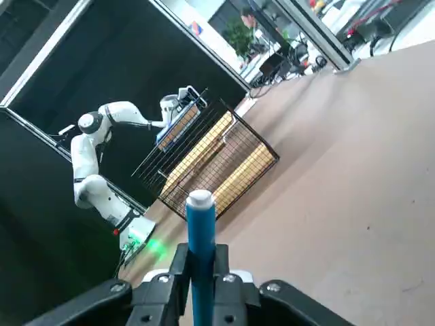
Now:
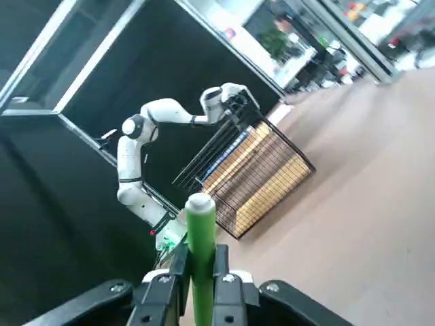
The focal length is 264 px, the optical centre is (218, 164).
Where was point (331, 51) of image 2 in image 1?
[294, 45]
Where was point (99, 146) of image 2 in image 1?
[55, 143]
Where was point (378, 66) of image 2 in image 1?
[337, 55]
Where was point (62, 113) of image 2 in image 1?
[10, 106]
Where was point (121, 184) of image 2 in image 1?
[78, 182]
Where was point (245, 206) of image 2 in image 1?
hidden
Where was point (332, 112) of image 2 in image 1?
[295, 102]
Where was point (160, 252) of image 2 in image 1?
[124, 252]
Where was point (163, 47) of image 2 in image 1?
[124, 38]
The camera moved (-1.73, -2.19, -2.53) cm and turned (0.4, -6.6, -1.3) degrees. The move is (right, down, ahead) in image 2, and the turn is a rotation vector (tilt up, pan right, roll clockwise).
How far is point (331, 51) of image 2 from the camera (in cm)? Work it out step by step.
In image 1: (294, 45)
Lens distortion: small
Corrected for the turn = (294, 45) rotated by (-0.4, 6.6, 1.3) degrees = (331, 44)
Disparity in y = 44 - 51 = -7 px, too small to triangulate
Estimated depth ≈ 131.5 cm
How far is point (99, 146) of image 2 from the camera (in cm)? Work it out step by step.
In image 1: (55, 143)
Lens distortion: small
Corrected for the turn = (55, 143) rotated by (-0.4, 6.6, 1.3) degrees = (95, 143)
Disparity in x = 95 - 99 = -4 px, too small to triangulate
Estimated depth ≈ 169.8 cm
